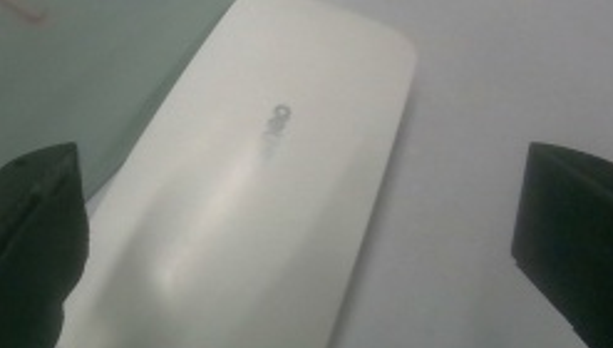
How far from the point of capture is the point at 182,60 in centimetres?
16.9

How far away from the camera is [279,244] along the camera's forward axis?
13.7 cm

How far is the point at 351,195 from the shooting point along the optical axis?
14.7 cm

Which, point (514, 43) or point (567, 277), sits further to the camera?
point (514, 43)

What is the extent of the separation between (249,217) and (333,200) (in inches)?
0.91

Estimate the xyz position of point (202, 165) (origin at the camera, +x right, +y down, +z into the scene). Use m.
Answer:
(-0.028, -0.002, 0.142)

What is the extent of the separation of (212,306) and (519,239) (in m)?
0.07

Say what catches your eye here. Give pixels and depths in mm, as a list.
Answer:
- eraser (254, 212): 139 mm

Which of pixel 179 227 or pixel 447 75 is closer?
pixel 179 227

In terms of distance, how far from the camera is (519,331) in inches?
6.38

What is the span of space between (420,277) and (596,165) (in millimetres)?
82

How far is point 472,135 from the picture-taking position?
19.3cm

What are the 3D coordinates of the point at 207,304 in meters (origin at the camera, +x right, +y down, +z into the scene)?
(-0.024, 0.031, 0.127)

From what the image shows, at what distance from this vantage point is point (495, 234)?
0.18 m

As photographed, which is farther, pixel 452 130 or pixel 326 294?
pixel 452 130

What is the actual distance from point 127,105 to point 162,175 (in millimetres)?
29

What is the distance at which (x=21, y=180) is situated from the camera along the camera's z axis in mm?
76

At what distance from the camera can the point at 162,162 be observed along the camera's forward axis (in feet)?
0.46
